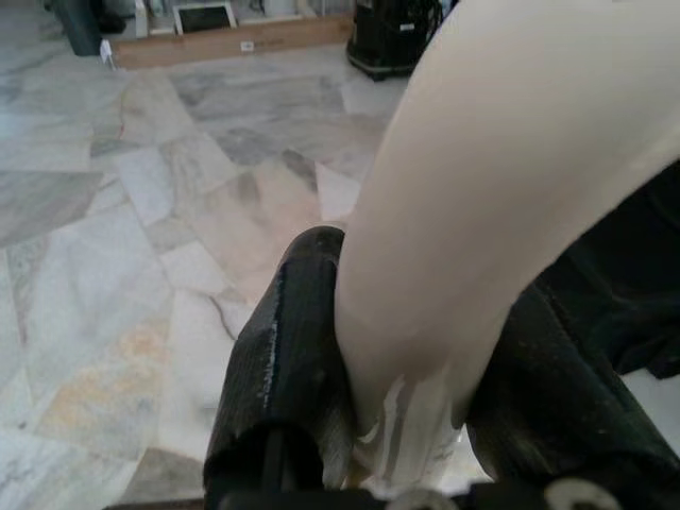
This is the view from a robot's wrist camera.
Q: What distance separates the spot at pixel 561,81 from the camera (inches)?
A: Approximately 2.7 in.
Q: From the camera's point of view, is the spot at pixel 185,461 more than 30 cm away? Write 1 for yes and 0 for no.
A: 1
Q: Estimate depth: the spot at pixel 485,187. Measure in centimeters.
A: Close to 7.9 cm.
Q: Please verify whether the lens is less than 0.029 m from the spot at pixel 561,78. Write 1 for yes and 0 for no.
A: 0
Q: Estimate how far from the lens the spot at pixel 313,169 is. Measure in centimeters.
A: I'd estimate 126.9 cm.
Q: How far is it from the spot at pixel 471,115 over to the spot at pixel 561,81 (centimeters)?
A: That's roughly 1.5 cm.
